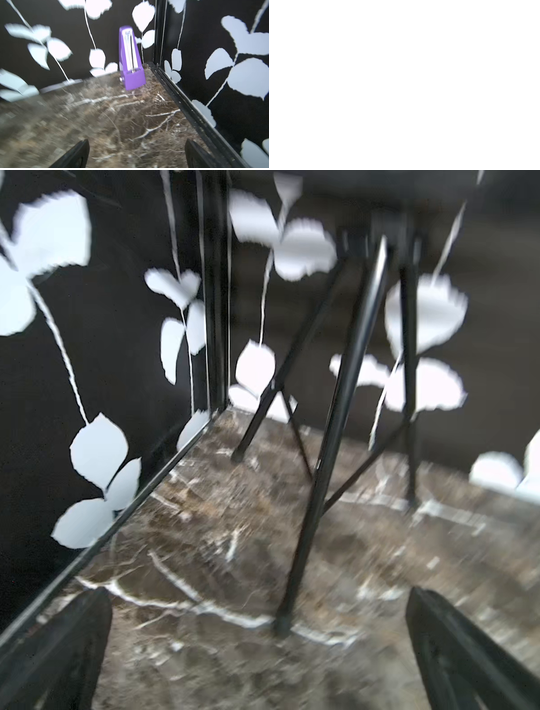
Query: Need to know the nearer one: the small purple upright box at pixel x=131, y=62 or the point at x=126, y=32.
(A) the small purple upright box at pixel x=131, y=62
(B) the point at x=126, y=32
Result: (B) the point at x=126, y=32
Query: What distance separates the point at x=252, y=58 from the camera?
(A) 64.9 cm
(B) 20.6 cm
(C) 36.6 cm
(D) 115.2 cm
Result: (B) 20.6 cm
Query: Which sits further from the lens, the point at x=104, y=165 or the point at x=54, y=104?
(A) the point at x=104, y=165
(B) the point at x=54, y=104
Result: (B) the point at x=54, y=104
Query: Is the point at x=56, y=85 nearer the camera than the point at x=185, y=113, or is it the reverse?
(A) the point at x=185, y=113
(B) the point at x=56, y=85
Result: (A) the point at x=185, y=113
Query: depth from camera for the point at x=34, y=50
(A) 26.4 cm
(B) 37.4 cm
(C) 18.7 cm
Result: (B) 37.4 cm
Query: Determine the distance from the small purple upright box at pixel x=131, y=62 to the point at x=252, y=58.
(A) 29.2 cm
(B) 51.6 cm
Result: (A) 29.2 cm
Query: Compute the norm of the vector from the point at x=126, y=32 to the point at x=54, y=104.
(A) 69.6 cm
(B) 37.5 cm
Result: (B) 37.5 cm
